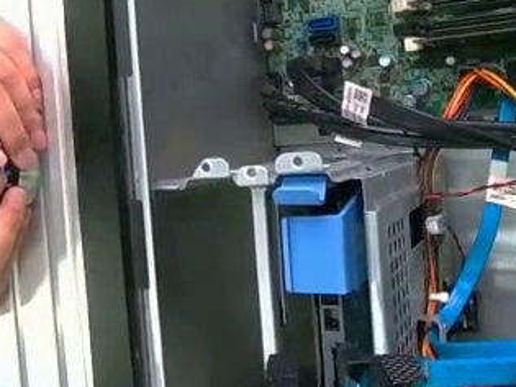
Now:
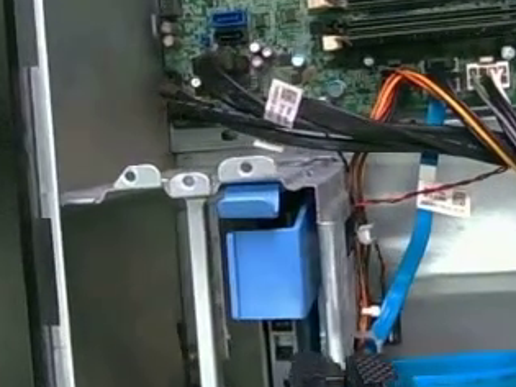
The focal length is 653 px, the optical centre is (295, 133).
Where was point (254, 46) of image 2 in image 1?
[344, 49]
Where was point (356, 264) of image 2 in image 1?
[426, 253]
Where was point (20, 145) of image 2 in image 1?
[118, 140]
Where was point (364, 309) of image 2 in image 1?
[432, 294]
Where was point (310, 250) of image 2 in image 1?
[358, 235]
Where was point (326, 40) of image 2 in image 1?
[407, 41]
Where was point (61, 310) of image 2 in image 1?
[150, 276]
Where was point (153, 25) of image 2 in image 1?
[254, 32]
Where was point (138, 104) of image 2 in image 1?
[237, 103]
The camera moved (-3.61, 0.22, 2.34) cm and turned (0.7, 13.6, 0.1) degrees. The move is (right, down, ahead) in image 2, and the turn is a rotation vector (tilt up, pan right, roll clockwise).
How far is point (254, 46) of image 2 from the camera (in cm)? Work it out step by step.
In image 1: (344, 49)
Lens distortion: small
Corrected for the turn = (344, 49) rotated by (-0.7, -13.6, -0.1) degrees = (188, 56)
Parallax in x = 188 - 254 = -66 px
Pixels from centre = 188 - 295 = -107 px
Depth = (focal length * move right - pixels from centre * move ahead) / parallax = (653 * (-3.61) - (-107) * 2.34) / (-66) = (-2357.33 - (-250.38)) / (-66) = -2106.95 / (-66) = 31.9 cm
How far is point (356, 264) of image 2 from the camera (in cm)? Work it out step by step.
In image 1: (426, 253)
Lens distortion: small
Corrected for the turn = (426, 253) rotated by (-0.7, -13.6, -0.1) degrees = (270, 259)
Parallax in x = 270 - 356 = -86 px
Pixels from centre = 270 - 295 = -25 px
Depth = (focal length * move right - pixels from centre * move ahead) / parallax = (653 * (-3.61) - (-25) * 2.34) / (-86) = (-2357.33 - (-58.5)) / (-86) = -2298.83 / (-86) = 26.7 cm
